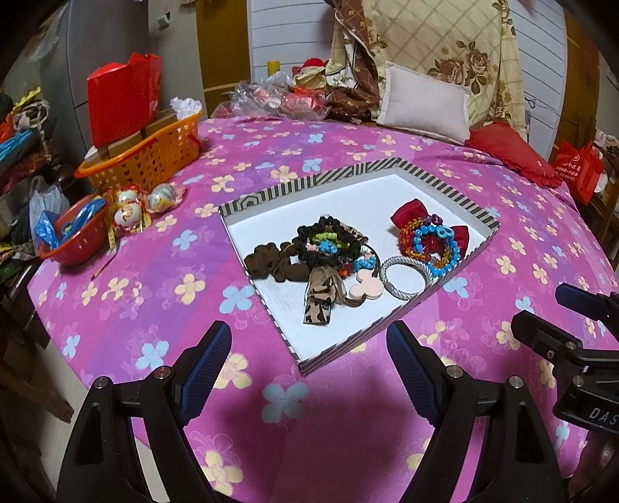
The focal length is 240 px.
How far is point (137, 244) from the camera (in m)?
0.301
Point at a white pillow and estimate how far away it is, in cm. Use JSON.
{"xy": [418, 103], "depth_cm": 75.8}
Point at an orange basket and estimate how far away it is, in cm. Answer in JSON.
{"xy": [149, 163], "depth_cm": 37.1}
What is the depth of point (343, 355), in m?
0.194
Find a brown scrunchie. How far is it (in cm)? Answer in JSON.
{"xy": [267, 259], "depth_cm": 24.0}
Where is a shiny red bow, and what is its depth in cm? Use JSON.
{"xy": [411, 210], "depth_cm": 27.4}
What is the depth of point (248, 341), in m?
0.204
